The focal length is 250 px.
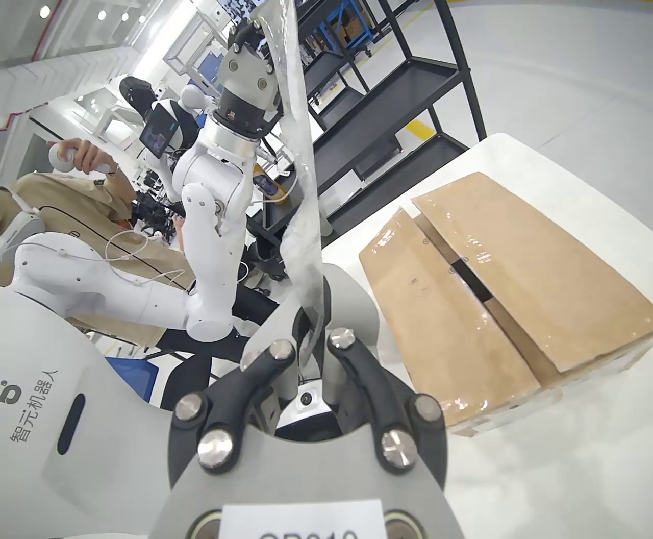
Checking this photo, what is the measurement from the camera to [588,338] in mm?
205

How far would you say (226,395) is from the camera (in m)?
0.07

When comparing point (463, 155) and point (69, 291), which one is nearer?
point (69, 291)

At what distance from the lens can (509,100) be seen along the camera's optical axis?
4.600ft

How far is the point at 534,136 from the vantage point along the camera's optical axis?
3.940ft

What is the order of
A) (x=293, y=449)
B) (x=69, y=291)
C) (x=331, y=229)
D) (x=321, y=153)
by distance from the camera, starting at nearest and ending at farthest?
(x=293, y=449) < (x=69, y=291) < (x=321, y=153) < (x=331, y=229)

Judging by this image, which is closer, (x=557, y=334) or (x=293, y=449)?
(x=293, y=449)

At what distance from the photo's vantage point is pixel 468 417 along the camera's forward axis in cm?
24.6

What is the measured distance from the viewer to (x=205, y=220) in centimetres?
35.4

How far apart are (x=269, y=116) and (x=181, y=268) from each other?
2.757 ft

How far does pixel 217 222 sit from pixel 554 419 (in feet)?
1.82

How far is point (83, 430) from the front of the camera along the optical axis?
0.27m

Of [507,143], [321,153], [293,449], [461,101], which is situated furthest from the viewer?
[461,101]

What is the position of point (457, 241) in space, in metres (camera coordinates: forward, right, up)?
(0.330, 0.186, 0.031)

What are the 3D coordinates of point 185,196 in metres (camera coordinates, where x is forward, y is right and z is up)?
(0.338, -0.189, 0.094)

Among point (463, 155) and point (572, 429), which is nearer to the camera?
point (572, 429)

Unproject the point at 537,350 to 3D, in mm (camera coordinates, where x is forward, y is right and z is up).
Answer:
(243, 225, -90)

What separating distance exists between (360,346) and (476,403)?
24.9cm

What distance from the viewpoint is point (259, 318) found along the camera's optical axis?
3.736 feet

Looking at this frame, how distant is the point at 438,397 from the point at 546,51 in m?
2.32

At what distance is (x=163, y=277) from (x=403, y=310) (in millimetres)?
899

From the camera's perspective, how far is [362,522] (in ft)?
0.15

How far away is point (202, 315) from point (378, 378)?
0.49 m
